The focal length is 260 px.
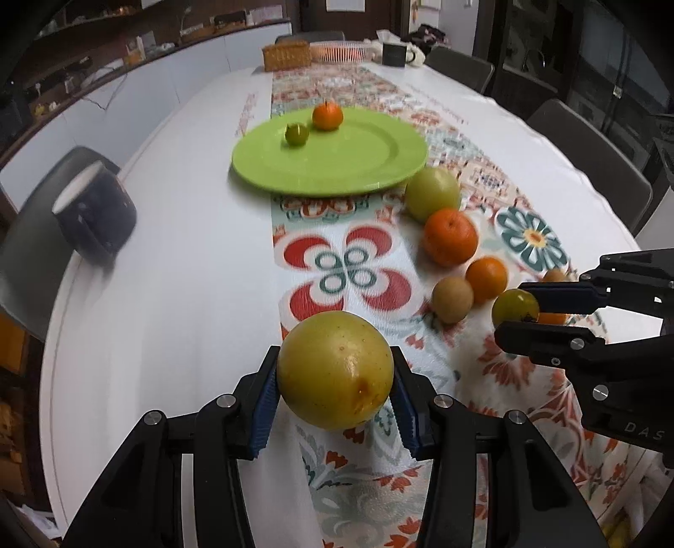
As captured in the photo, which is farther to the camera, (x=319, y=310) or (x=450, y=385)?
(x=319, y=310)

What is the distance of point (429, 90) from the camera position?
18.36 inches

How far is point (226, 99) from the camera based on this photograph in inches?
18.22

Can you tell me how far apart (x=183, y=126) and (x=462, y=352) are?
0.59m

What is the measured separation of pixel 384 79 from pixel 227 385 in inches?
29.06

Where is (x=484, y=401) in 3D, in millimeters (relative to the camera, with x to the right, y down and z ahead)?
(94, 72, 131)

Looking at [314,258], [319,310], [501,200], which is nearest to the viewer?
[319,310]

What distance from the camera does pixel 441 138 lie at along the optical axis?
30.4cm

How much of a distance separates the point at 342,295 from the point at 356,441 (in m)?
0.09

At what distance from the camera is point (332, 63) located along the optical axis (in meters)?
0.67

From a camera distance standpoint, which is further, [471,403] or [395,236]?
[395,236]

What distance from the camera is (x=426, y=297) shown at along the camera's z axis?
17.1 cm

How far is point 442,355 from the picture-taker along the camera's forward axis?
149 mm

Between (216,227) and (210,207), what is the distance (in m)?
0.03

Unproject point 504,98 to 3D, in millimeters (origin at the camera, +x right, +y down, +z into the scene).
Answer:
(1343, -1488, 1294)

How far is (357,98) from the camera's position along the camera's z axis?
15.67 inches

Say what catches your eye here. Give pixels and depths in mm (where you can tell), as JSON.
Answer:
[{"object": "black mug", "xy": [394, 54]}, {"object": "white basket", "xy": [341, 51]}, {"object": "small green fruit", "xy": [297, 134], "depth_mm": 260}, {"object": "wicker box", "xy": [287, 55]}, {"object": "small orange", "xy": [327, 115], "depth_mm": 274}, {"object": "green plate", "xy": [358, 168], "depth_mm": 245}]

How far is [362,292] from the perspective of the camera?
6.87 inches
